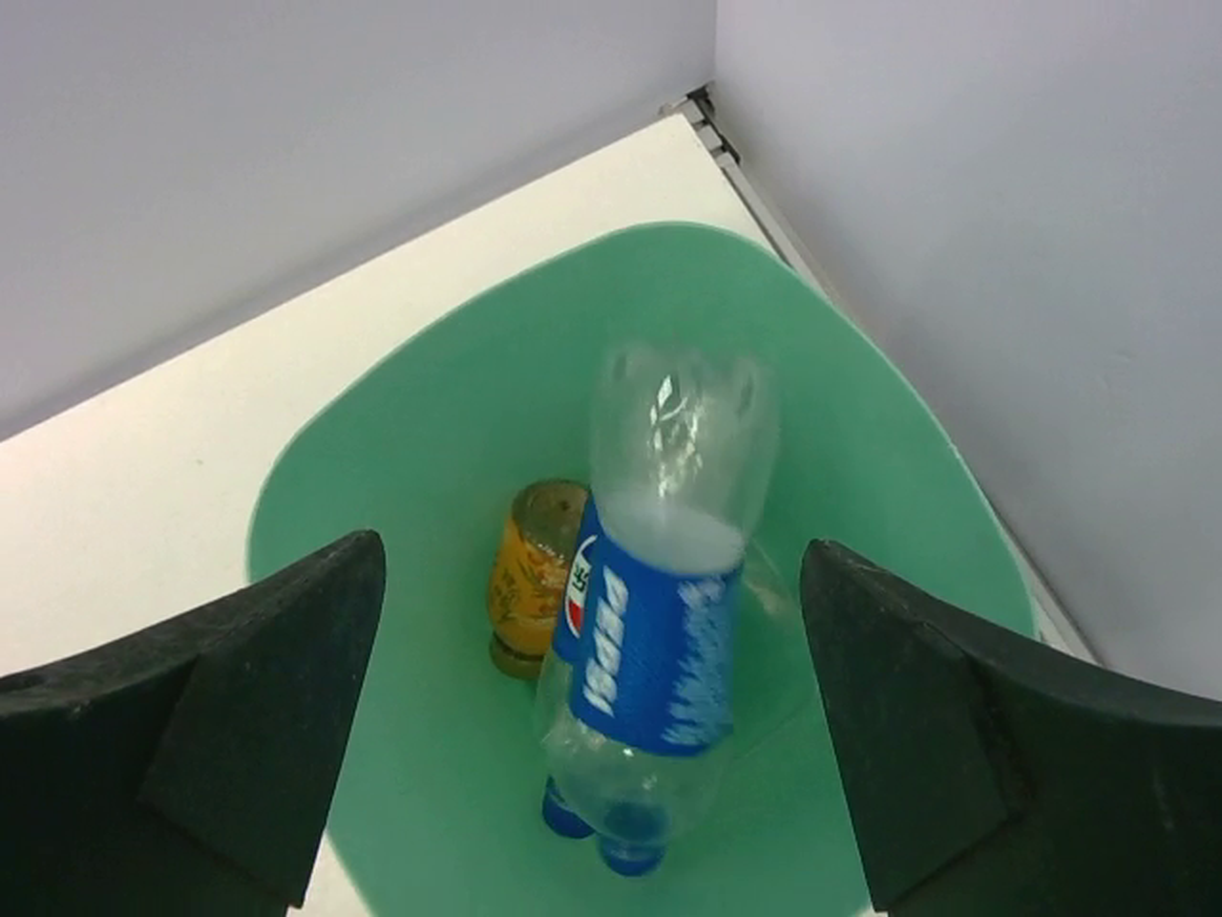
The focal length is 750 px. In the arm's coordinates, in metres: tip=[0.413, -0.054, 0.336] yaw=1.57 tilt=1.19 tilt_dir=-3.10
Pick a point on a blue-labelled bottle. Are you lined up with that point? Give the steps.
Blue-labelled bottle: pixel (661, 650)
Where the gripper would land, going straight down: (643, 624)
Gap right in the image ≈ 0.006 m
Gap up in the image ≈ -0.009 m
Image right, in the arm's axes = (cos(yaw), sin(yaw)) = (cos(1.57), sin(1.57)) = (0.001, 1.000)
Image up, in the arm's axes = (-sin(yaw), cos(yaw)) = (-1.000, 0.001)
Move = gap right × image right + gap up × image up = 0.006 × (0.001, 1.000) + (-0.009) × (-1.000, 0.001) = (0.009, 0.006) m
New position = tip + move = (0.413, -0.054) + (0.009, 0.006) = (0.422, -0.048) m
Distance to move = √(0.009² + 0.006²) = 0.011 m
Lined up (within 0.02 m)? 0.011 < 0.02, so yes
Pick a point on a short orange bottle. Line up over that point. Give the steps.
Short orange bottle: pixel (531, 574)
Where the gripper would land, going straight down: (643, 624)
Gap right in the image ≈ -0.061 m
Gap up in the image ≈ 0.034 m
Image right, in the arm's axes = (cos(yaw), sin(yaw)) = (cos(1.57), sin(1.57)) = (0.001, 1.000)
Image up, in the arm's axes = (-sin(yaw), cos(yaw)) = (-1.000, 0.001)
Move = gap right × image right + gap up × image up = -0.061 × (0.001, 1.000) + 0.034 × (-1.000, 0.001) = (-0.034, -0.061) m
New position = tip + move = (0.413, -0.054) + (-0.034, -0.061) = (0.379, -0.115) m
Distance to move = √((-0.034)² + (-0.061)²) = 0.070 m
Lined up to begin with (within 0.02 m)? 0.070 ≥ 0.02, so no
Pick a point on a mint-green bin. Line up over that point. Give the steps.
Mint-green bin: pixel (384, 478)
Where the gripper would land, going straight down: (643, 624)
Gap right in the image ≈ -0.099 m
Gap up in the image ≈ 0.055 m
Image right, in the arm's axes = (cos(yaw), sin(yaw)) = (cos(1.57), sin(1.57)) = (0.001, 1.000)
Image up, in the arm's axes = (-sin(yaw), cos(yaw)) = (-1.000, 0.001)
Move = gap right × image right + gap up × image up = -0.099 × (0.001, 1.000) + 0.055 × (-1.000, 0.001) = (-0.055, -0.099) m
New position = tip + move = (0.413, -0.054) + (-0.055, -0.099) = (0.358, -0.153) m
Distance to move = √((-0.055)² + (-0.099)²) = 0.113 m
Lined up to begin with (within 0.02 m)? 0.113 ≥ 0.02, so no
